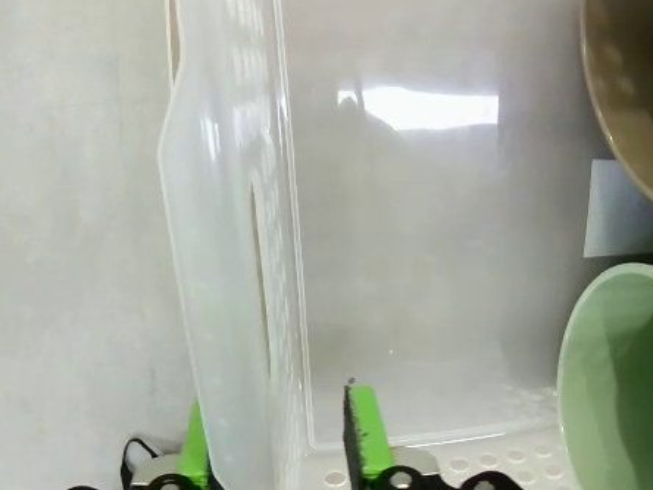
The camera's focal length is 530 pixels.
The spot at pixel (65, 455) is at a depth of 1.212 m.
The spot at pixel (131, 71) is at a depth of 0.941 m.
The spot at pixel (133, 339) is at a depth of 1.119 m.
